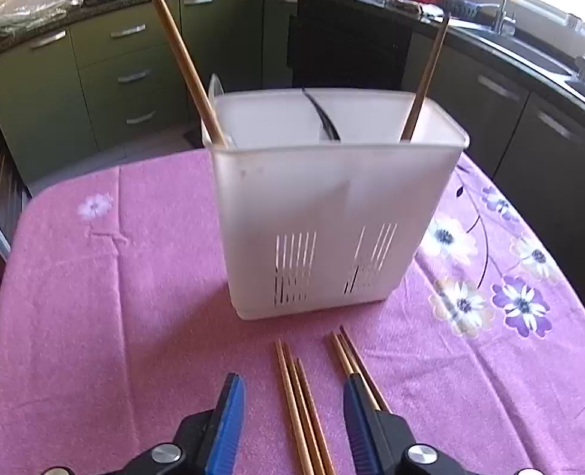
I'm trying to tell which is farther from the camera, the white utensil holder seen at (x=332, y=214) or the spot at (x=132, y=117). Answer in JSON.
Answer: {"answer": "spot at (x=132, y=117)"}
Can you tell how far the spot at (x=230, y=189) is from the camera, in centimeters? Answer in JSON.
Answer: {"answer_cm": 18.2}
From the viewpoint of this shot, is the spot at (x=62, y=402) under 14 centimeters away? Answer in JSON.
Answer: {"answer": false}
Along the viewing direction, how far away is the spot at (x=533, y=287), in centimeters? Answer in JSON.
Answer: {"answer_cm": 32.7}
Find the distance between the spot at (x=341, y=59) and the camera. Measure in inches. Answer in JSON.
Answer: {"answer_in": 48.3}
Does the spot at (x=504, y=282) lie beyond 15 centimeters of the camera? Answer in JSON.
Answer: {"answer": true}
